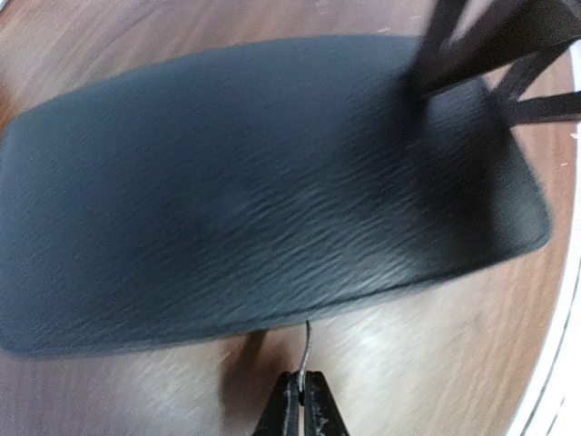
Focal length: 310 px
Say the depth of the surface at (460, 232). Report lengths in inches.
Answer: About 3.7 in
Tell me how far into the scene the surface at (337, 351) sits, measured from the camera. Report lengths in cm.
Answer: About 11.4 cm
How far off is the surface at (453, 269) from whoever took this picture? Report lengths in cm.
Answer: About 9.0 cm
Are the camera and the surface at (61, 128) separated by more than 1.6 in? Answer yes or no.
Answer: Yes
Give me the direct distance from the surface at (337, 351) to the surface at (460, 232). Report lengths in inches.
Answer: About 2.6 in
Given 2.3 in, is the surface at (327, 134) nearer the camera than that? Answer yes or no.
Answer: No
